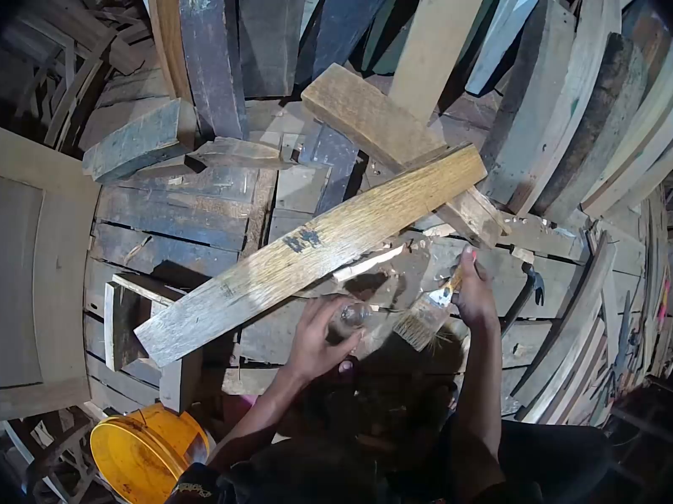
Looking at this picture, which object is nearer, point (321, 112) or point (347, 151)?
point (321, 112)

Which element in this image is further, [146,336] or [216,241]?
[216,241]

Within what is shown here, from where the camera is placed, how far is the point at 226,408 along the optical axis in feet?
1.766

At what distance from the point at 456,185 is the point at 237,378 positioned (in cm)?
62.5

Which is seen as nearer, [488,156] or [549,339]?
[488,156]

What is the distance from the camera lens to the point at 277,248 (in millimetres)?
384

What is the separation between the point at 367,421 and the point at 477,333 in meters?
0.374

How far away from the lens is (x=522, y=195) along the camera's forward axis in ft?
1.530

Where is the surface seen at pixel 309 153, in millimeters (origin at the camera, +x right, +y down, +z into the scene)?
(-56, -202, 503)

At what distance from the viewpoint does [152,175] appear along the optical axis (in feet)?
1.745

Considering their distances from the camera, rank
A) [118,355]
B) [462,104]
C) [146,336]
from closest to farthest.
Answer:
[146,336], [118,355], [462,104]

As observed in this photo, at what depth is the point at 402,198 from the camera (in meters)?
0.414

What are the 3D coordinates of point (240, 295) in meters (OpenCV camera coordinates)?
(-0.146, 0.067, 0.374)

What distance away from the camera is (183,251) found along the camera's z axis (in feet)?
1.732

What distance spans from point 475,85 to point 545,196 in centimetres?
33.3

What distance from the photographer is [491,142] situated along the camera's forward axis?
17.97 inches

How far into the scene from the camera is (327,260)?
39.9 centimetres

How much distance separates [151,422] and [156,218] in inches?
19.01

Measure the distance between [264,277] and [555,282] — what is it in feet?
2.662

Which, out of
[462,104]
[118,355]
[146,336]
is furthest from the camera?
[462,104]

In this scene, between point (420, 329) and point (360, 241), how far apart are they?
0.172 metres

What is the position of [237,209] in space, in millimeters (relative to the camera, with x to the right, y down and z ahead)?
(-219, -93, 541)

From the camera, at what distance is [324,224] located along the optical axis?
39.5cm
